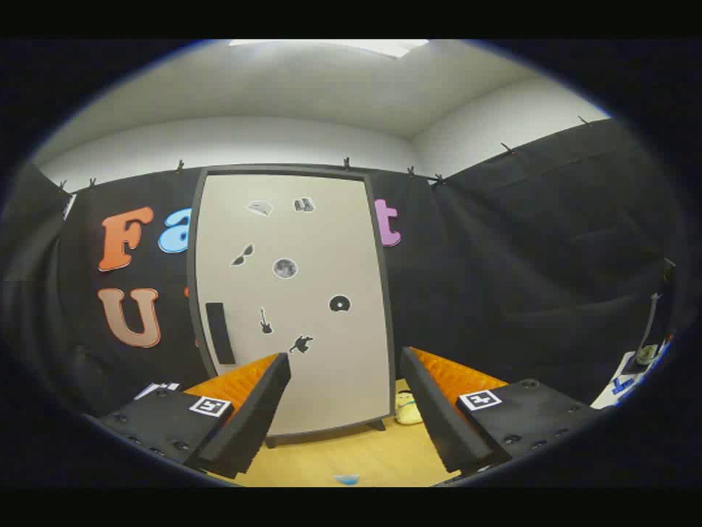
Q: Quick one: depth of point column 374, row 295?
A: Roughly 47.8 centimeters from the viewpoint.
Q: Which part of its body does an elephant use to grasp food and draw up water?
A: An elephant uses its trunk to grasp food and draw up water.
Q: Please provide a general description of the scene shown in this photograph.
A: A wide-angle camera looks past two gripper fingers towards a pale door or cabinet front with a dark frame. The surrounding walls are draped in black fabric, with large colourful letters attached on either side of the door. The floor is a light yellowish wood colour, and a bright light is visible on the ceiling.
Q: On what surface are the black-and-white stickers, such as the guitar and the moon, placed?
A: On the pale door
Q: The dark vertical handle seen at column 219, row 332 is how far from the camera?
A: Close to 34.8 centimeters.
Q: What's the distance from my viewpoint to the small yellow soft toy seen at column 408, row 409?
A: 46.2 centimeters, roughly.
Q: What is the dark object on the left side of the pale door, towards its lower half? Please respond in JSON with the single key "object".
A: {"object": "handle"}
Q: The cabinet seen at column 293, row 300 — depth?
A: Depth: 41.7 centimeters.
